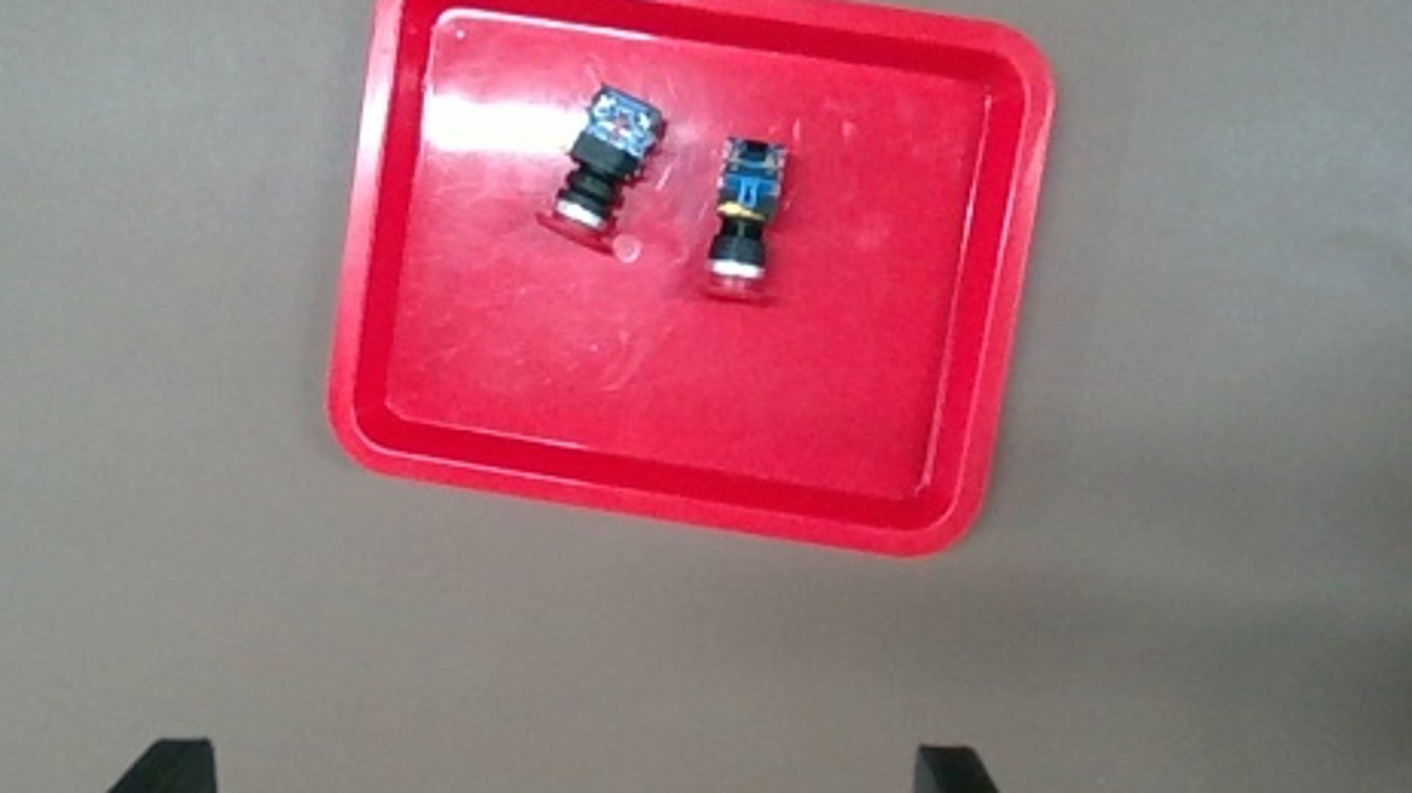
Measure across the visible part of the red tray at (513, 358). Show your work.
Actual size ≈ 33.4 cm
Opposite edges: (352, 200), (1018, 300)
Size in pixels = √((1018 - 352)² + (300 - 200)²) = 673 px
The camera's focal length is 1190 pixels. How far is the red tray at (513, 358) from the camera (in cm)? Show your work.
Depth = focal length × actual size / size in pixels = 1190 × 33.4 / 673 = 59.1 cm
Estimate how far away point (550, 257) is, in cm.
61.4
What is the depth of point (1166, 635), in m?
0.619
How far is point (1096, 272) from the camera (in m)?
0.602
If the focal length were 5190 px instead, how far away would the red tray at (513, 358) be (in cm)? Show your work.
Depth = focal length × actual size / size in pixels = 5190 × 33.4 / 673 = 257.6 cm
